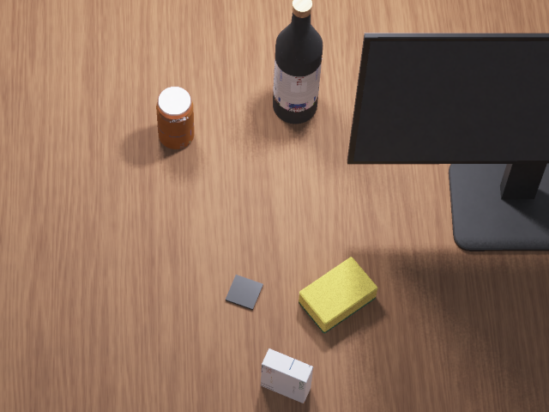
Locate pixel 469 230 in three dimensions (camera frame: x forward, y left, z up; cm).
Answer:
(267.8, -31.7, -4.0)

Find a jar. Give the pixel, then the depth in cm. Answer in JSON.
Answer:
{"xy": [175, 118], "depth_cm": 265.1}

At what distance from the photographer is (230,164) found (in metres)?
2.734

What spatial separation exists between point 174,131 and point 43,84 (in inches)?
10.57

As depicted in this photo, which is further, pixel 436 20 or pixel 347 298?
pixel 436 20

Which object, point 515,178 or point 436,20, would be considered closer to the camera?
point 515,178

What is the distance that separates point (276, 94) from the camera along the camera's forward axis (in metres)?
2.726

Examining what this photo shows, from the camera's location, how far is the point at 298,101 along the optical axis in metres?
2.709

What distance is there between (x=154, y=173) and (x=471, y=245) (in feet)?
1.748

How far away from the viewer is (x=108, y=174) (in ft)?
8.921

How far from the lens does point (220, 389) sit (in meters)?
2.551

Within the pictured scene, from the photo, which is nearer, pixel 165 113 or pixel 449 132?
pixel 449 132

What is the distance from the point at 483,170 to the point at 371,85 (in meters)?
0.438

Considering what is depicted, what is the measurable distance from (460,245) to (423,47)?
0.492m

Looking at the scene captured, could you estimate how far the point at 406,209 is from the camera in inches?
106.47

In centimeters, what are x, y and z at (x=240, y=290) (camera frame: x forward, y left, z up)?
(262.4, 5.4, -13.5)

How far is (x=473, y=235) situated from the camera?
8.773ft

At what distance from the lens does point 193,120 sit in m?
2.703

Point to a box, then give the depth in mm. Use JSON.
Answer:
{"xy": [286, 376], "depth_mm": 2475}
